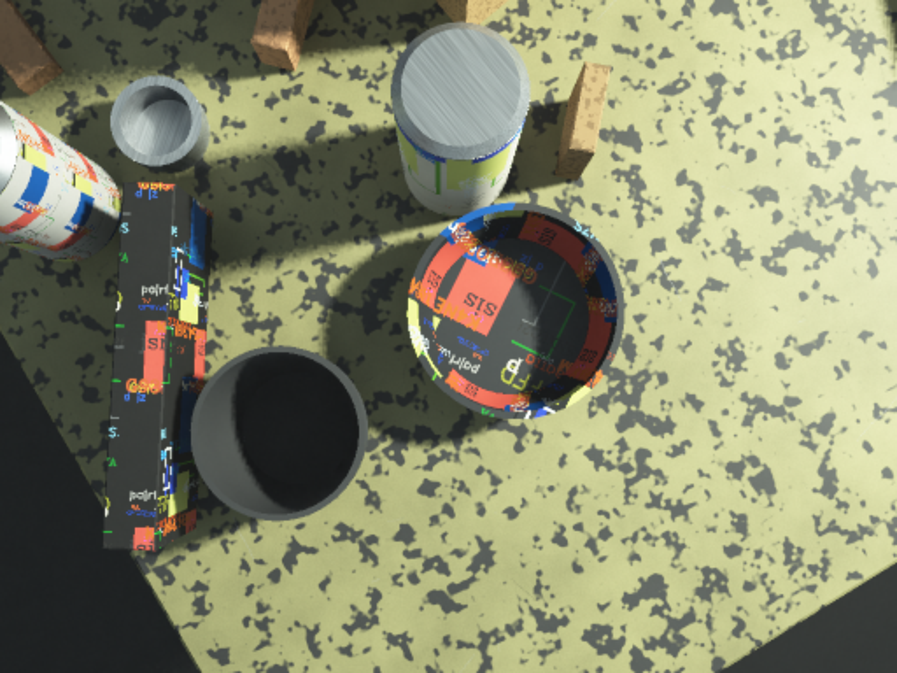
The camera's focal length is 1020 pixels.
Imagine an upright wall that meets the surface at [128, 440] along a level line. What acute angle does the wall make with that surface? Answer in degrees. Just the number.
90
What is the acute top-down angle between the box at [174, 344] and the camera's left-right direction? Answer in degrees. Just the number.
88
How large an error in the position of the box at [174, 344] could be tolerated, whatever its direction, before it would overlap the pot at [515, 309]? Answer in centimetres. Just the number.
10.1
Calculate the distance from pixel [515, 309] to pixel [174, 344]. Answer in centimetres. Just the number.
16.5
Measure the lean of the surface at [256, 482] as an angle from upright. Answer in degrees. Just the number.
12
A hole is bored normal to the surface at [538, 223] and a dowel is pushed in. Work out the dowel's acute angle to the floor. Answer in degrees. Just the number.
11
